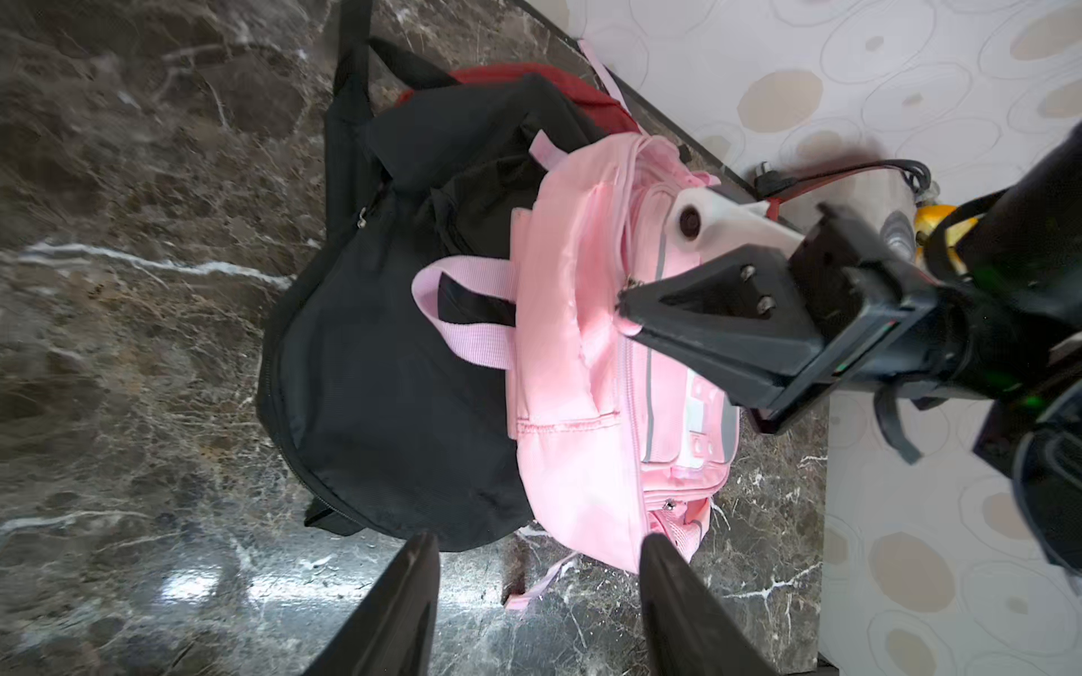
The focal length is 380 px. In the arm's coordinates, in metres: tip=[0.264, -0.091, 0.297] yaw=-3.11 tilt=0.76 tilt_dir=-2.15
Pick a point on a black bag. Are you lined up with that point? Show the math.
Black bag: at (381, 416)
Spot straight below the gripper: (397, 443)
Gap right in the image ≈ -0.012 m
Gap up in the image ≈ 0.019 m
Image right, in the arm's axes = (cos(yaw), sin(yaw)) = (cos(-3.11), sin(-3.11)) = (-1.000, -0.032)
Image up, in the arm's axes = (-sin(yaw), cos(yaw)) = (0.032, -1.000)
Move = gap right × image right + gap up × image up = -0.012 × (-1.000, -0.032) + 0.019 × (0.032, -1.000) = (0.013, -0.019) m
New position = tip + move = (0.264, -0.091) + (0.013, -0.019) = (0.277, -0.110) m
Length of the move = √(0.013² + (-0.019)²) = 0.023 m
Lined up (within 0.02 m)? 0.023 ≥ 0.02, so no
